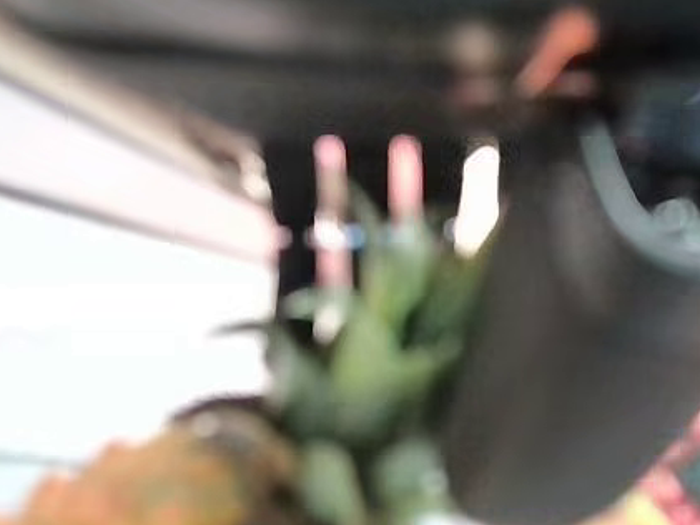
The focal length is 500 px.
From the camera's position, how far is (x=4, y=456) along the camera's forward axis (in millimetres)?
221

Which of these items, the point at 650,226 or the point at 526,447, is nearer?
the point at 650,226

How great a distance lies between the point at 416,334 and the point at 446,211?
0.082 feet

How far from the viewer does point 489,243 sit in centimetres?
7.4

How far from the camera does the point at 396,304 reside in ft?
0.33

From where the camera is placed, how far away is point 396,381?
0.10m

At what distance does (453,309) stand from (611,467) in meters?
0.04

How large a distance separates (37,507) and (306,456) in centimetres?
5.9

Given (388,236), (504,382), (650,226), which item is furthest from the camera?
(388,236)

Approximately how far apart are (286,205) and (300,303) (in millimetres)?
28

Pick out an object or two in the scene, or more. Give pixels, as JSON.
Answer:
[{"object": "green leaves", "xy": [353, 367]}]

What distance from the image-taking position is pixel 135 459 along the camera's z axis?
12.0 centimetres

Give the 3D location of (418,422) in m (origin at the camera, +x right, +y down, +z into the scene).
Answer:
(0.014, 0.032, 0.099)

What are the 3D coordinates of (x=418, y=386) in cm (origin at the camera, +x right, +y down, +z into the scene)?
(1.3, 2.4, 9.7)

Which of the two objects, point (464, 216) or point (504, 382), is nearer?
point (504, 382)

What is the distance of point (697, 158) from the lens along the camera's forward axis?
0.157 ft

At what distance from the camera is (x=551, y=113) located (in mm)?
59

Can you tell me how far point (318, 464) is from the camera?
10.8cm
